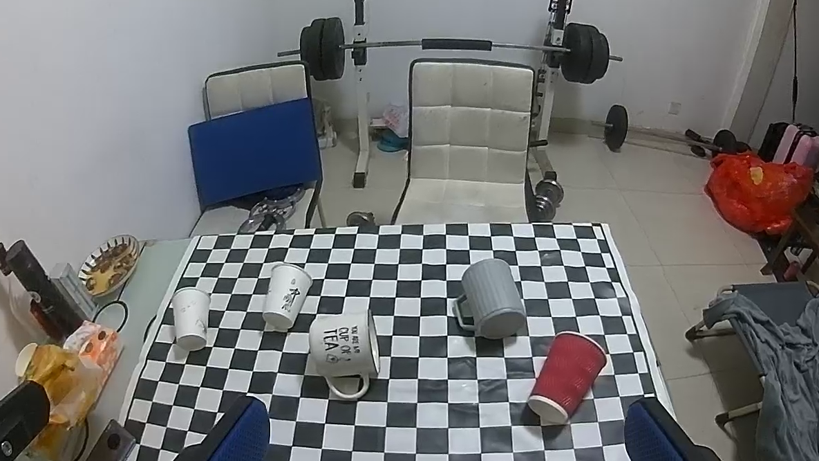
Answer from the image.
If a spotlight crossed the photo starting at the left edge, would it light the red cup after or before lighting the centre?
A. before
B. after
B.
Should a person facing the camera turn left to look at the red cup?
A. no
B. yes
B.
